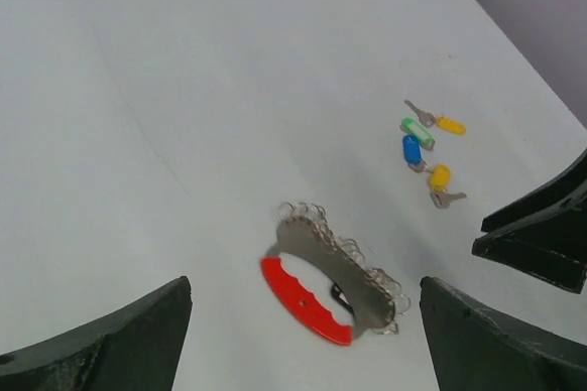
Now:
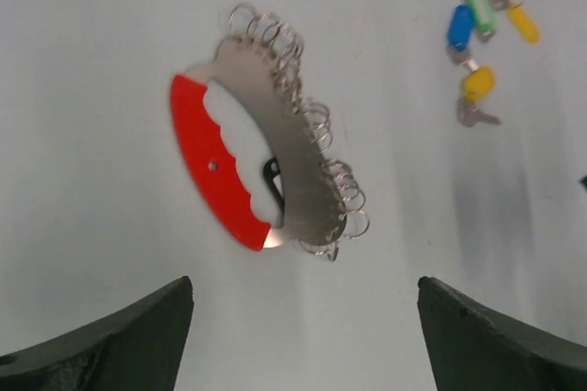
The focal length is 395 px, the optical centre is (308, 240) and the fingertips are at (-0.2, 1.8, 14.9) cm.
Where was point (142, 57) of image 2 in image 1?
[240, 257]
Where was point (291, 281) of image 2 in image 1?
[377, 357]
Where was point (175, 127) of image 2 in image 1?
[272, 288]
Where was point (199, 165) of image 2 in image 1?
[294, 306]
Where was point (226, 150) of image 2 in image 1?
[306, 290]
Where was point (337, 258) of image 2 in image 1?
[399, 331]
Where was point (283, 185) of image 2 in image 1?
[347, 298]
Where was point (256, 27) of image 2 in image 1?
[294, 212]
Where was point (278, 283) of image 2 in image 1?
[370, 361]
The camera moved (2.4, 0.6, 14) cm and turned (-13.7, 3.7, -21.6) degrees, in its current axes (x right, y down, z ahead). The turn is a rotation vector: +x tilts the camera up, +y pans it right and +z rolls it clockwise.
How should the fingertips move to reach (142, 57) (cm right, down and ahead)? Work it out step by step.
Same point in image 1: (240, 257)
Lens distortion: small
Without the rotation = (240, 257) rotated by (13.7, -3.7, 21.6) degrees = (228, 131)
Shift in x = 228 - 142 = 86 px
Pixels from centre = 228 - 308 = -80 px
Depth = (focal length × move right - pixels from centre × move ahead) / shift = (395 × 2.4 - (-80) × 14) / 86 = (948 - (-1120)) / 86 = 2068 / 86 = 24.0 cm
Right of the camera ≈ -10.2 cm
Down from the camera ≈ -11.3 cm
From the fingertips = (right, down, depth) - fingertips = (-10.2, -11.3, 24.0) - (-0.2, 1.8, 14.9) = (-10.0, -13.1, 9.1) cm
Would closing now pinch that exact spot? no
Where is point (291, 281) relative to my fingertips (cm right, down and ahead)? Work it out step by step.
Same point in image 1: (377, 357)
Lens distortion: small
Without the rotation = (377, 357) rotated by (13.7, -3.7, 21.6) degrees = (321, 272)
Shift in x = 321 - 291 = 30 px
Pixels from centre = 321 - 308 = 13 px
Depth = (focal length × move right - pixels from centre × move ahead) / shift = (395 × 2.4 - 13 × 14) / 30 = (948 - 182) / 30 = 766 / 30 = 25.5 cm
Right of the camera = (x - centre x) × depth / focal length = (291 - 308) × 25.5 / 395 = -1.1 cm
Down from the camera = (y - centre y) × depth / focal length = (281 - 240) × 25.5 / 395 = 2.6 cm
From the fingertips = (right, down, depth) - fingertips = (-1.1, 2.6, 25.5) - (-0.2, 1.8, 14.9) = (-0.9, 0.8, 10.6) cm
Would closing now pinch that exact spot? no
